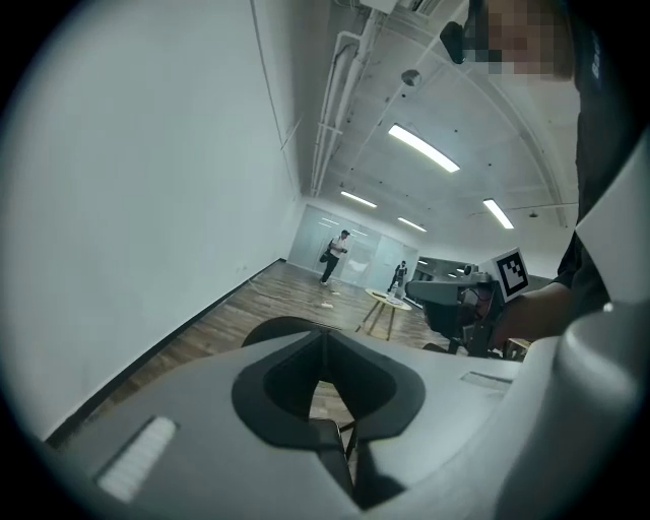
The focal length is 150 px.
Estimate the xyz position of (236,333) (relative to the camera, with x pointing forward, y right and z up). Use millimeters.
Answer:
(1229, -804, -730)

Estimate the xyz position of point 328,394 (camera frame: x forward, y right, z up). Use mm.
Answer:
(926, 44, -1053)

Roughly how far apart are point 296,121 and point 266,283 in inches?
105.09

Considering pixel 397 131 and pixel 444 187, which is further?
pixel 444 187

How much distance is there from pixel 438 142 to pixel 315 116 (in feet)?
7.436

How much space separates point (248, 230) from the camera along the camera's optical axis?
177.8 cm

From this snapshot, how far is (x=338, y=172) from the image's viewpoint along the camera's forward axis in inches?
179.33

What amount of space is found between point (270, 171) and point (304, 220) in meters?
2.985

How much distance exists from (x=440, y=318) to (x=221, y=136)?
4.186 feet

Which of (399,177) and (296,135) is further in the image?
(399,177)

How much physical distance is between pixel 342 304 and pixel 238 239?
2.350 m

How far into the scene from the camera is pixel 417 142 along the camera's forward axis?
4.961ft

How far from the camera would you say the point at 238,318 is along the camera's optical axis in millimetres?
1457

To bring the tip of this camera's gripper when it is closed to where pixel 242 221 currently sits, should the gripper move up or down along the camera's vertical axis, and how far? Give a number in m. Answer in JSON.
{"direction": "up", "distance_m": 0.415}

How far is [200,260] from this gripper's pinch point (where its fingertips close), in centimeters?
131.2

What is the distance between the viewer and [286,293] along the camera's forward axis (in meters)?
2.684

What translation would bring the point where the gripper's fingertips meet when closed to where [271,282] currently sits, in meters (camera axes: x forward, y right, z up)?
(2.788, -1.007, -0.487)

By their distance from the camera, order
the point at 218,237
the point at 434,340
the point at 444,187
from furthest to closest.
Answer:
the point at 444,187 > the point at 434,340 > the point at 218,237

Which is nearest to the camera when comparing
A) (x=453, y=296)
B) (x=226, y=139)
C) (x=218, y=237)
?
(x=453, y=296)

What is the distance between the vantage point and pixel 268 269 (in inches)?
143.72

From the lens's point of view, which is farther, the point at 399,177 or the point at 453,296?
the point at 399,177

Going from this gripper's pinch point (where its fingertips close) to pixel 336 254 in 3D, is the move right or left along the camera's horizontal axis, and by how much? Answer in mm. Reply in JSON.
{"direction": "right", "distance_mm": 329}

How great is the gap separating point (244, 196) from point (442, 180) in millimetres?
4069

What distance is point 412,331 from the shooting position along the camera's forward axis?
8.606 ft

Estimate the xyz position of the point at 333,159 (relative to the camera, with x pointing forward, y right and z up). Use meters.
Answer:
(4.039, 0.314, 2.767)

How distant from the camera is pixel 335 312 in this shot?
258.0 cm

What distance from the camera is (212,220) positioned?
1018 millimetres
